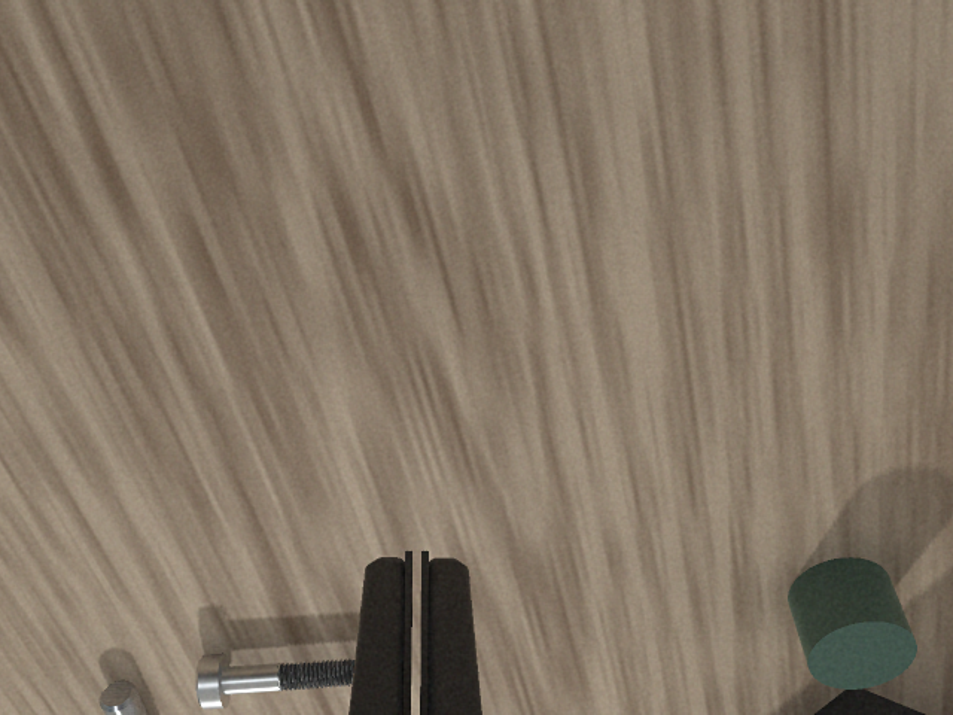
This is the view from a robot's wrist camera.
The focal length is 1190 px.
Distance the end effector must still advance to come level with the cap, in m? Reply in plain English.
Still 0.117 m.

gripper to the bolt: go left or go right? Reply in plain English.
Left, I think.

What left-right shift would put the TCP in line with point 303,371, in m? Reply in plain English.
Close to 0.028 m left.

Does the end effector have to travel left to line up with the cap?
No

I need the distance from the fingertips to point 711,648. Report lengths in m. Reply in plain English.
Roughly 0.244 m.

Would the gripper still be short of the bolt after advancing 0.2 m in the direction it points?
No

